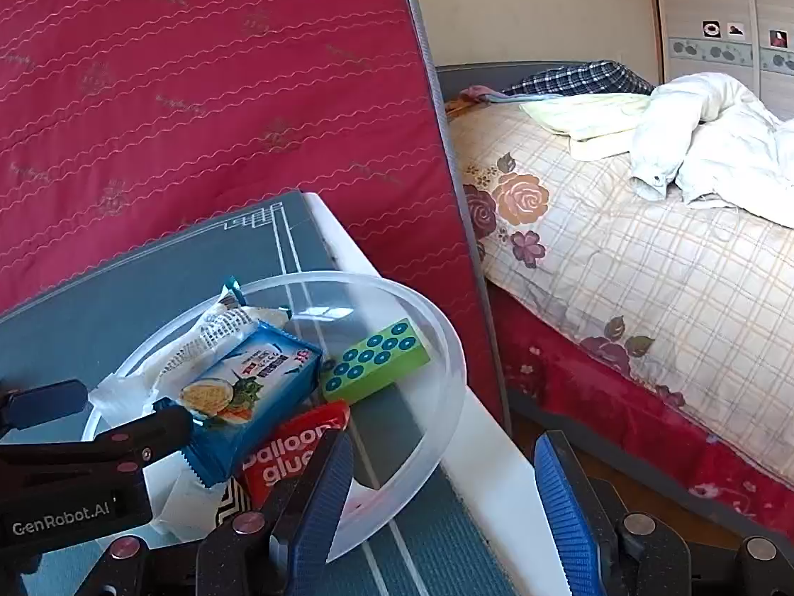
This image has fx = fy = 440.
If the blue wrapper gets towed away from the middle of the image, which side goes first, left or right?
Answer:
left
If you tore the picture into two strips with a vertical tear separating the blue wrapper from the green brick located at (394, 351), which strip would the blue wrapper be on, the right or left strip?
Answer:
left
